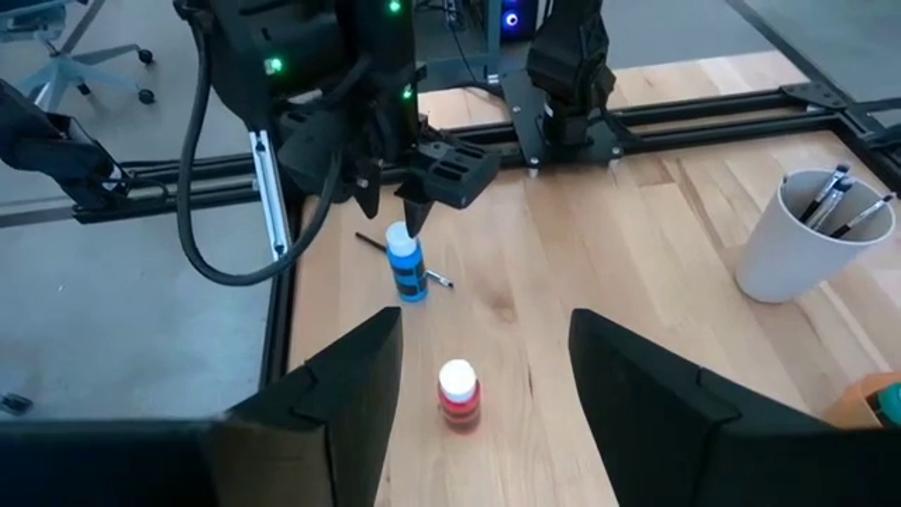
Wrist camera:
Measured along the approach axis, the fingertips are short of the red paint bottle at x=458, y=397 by 7.2 inches.
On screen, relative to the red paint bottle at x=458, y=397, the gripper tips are higher.
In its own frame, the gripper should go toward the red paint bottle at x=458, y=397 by 0.1 inches left and 6.5 inches down.
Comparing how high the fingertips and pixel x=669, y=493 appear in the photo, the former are higher.
